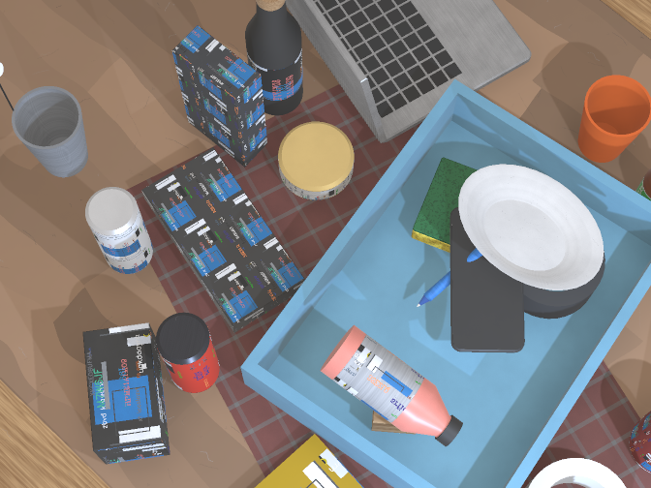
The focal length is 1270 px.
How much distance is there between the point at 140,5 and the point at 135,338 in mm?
440

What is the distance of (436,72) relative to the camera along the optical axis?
1.481 m

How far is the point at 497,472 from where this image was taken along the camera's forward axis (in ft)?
4.385

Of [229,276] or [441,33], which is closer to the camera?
[229,276]

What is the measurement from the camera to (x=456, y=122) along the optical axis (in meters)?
1.467

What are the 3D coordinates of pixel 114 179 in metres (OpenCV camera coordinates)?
(-0.239, -0.073, 1.449)

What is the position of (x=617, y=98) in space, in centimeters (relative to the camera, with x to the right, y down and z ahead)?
(32.8, -16.4, 142.2)

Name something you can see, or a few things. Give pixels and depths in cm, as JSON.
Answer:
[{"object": "can", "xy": [188, 351], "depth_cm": 124.4}, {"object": "plate", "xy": [531, 227], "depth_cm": 135.6}]

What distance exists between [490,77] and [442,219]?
7.73 inches

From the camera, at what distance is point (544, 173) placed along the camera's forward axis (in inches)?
56.51

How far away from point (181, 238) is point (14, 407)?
0.773 m

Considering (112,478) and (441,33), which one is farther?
(441,33)

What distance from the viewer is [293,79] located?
1.405 metres

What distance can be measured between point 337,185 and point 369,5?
0.242 meters

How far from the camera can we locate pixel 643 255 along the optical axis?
141.7 cm

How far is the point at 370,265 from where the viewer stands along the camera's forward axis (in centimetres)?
141.2

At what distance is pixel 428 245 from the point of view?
4.658 feet

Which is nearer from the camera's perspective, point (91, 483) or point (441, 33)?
point (441, 33)
